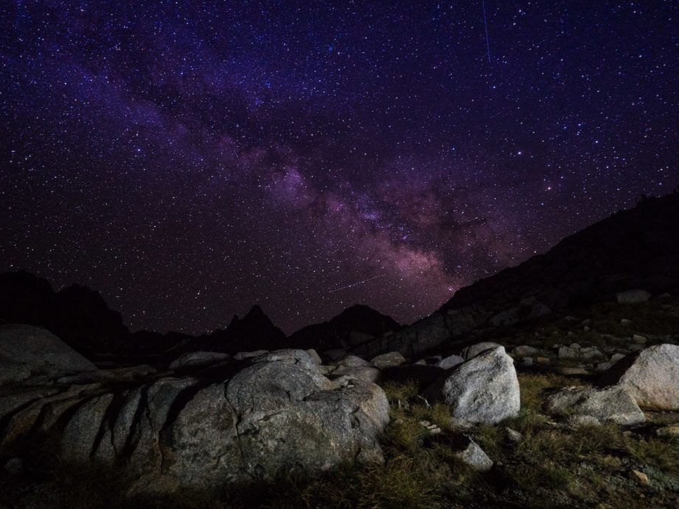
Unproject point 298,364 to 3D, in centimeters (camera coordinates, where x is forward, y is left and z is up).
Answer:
(787, 107, -284)

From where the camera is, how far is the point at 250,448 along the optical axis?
237 inches

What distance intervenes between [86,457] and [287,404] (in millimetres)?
4307

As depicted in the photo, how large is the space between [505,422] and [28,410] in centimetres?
1175

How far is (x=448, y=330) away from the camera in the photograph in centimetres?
3649

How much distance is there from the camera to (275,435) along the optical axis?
242 inches

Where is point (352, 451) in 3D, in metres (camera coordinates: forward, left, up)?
(6.18, -0.25, -3.96)

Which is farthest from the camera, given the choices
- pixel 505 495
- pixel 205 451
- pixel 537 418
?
pixel 537 418

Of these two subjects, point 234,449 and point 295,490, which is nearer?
point 295,490

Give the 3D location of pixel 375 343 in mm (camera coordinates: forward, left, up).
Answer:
(41091, -4700, -11934)

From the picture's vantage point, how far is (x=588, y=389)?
8.50 metres

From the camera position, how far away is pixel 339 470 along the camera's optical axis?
5.72 metres

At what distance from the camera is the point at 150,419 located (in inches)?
254

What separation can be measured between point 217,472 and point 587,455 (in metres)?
7.13

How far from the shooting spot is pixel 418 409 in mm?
8099

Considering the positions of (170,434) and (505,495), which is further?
(170,434)

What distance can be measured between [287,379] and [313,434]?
131 centimetres

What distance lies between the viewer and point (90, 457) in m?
6.27

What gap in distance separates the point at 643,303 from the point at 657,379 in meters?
20.7

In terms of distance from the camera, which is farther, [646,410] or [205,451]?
[646,410]

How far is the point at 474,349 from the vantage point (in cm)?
1481

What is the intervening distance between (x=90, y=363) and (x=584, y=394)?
1951 centimetres

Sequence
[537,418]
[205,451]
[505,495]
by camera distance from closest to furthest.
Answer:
1. [505,495]
2. [205,451]
3. [537,418]
